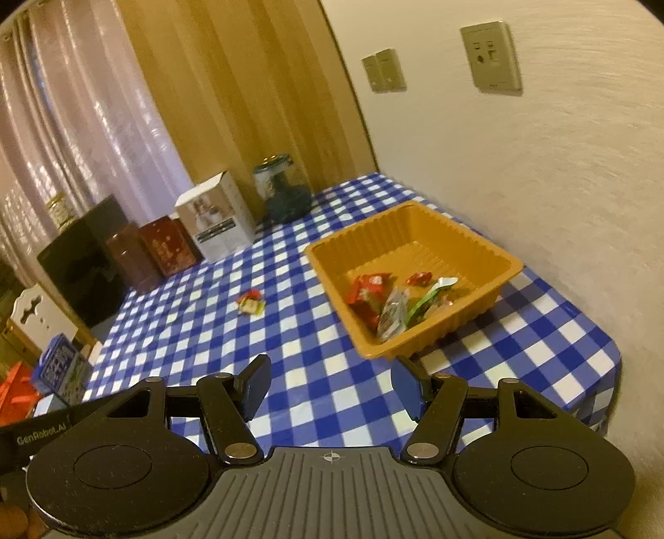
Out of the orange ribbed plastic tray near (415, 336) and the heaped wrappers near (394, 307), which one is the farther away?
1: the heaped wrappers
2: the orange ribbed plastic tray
1
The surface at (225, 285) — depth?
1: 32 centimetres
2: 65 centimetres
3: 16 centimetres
2
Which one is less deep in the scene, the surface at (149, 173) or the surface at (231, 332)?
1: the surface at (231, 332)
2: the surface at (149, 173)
1
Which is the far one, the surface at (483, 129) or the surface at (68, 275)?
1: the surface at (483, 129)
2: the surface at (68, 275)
2
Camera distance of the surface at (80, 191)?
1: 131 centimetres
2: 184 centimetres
1
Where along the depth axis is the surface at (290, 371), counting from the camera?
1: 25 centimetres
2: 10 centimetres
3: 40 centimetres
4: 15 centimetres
3
